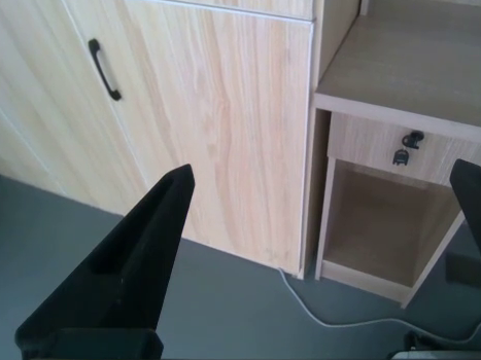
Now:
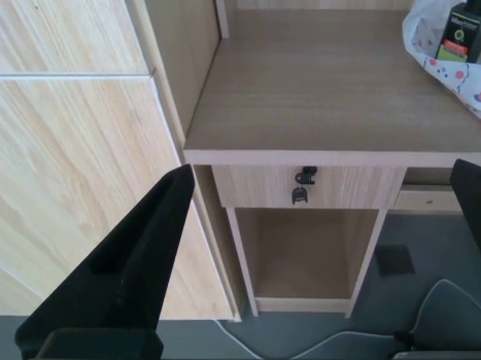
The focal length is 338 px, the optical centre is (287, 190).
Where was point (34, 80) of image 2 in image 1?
[225, 12]
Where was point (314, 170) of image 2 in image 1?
[421, 136]
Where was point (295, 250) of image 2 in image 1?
[369, 230]
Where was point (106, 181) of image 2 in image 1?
[244, 109]
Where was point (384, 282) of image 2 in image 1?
[448, 287]
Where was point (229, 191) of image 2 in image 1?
[338, 141]
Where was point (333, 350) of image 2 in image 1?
[382, 331]
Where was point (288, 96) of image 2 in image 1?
[412, 70]
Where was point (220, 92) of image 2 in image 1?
[352, 56]
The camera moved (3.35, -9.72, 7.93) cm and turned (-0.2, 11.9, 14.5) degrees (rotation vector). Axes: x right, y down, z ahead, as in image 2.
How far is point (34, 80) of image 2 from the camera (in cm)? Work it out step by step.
Match in image 1: (225, 12)
Lens distortion: small
With the camera's turn undone = (225, 12) rotated by (0.2, -11.9, -14.5) degrees = (101, 29)
Disparity in x = 101 − 34 = 67 px
Pixels from centre = 101 − 287 = -186 px
Depth = (focal length × move right − pixels from centre × move ahead) / disparity = (338 × 3.35 − (-186) × 7.93) / 67 = (1132.3 − (-1474.98)) / 67 = 2607.28 / 67 = 38.9 cm
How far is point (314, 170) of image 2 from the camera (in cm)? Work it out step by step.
Match in image 1: (421, 136)
Lens distortion: small
With the camera's turn undone = (421, 136) rotated by (0.2, -11.9, -14.5) degrees = (329, 116)
Disparity in y = 116 − 170 = -54 px
Pixels from centre = 116 − 190 = -74 px
Depth = (focal length × move down − pixels from centre × move ahead) / disparity = (338 × (-9.72) − (-74) × 7.93) / (-54) = (-3285.36 − (-586.82)) / (-54) = -2698.54 / (-54) = 50.0 cm
